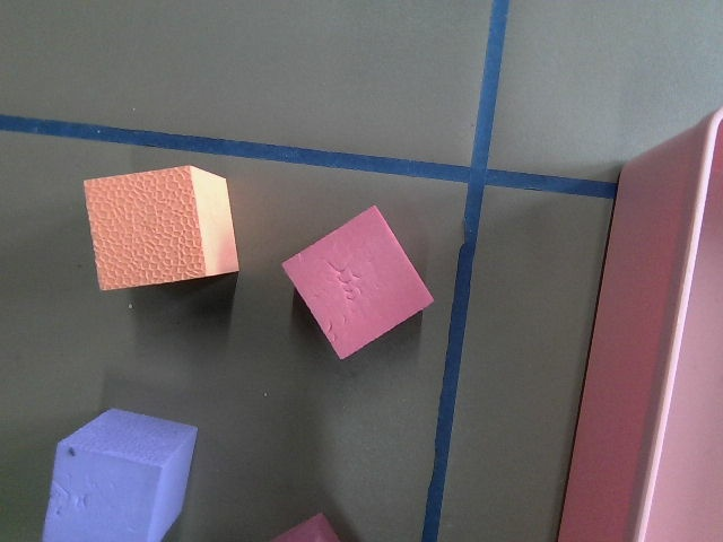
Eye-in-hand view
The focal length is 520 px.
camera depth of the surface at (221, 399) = 14 in
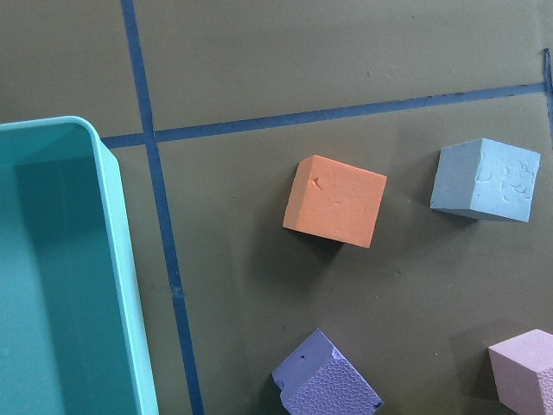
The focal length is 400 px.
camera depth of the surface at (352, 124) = 15 in
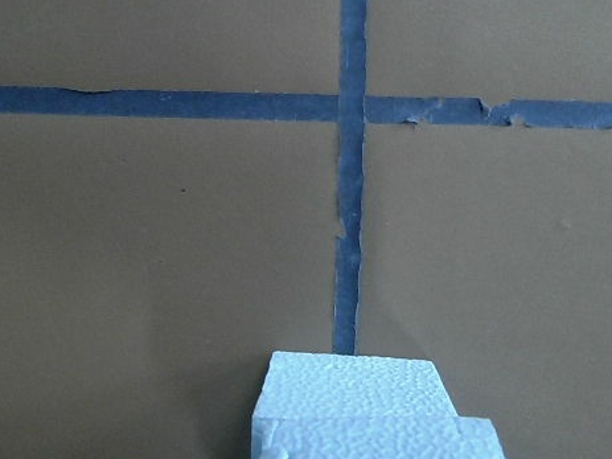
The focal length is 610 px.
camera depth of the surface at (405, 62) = 9 in
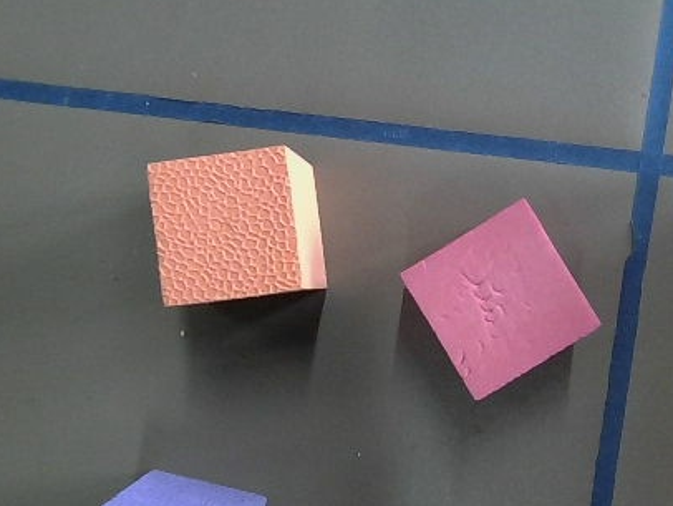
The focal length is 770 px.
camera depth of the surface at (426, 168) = 15 in
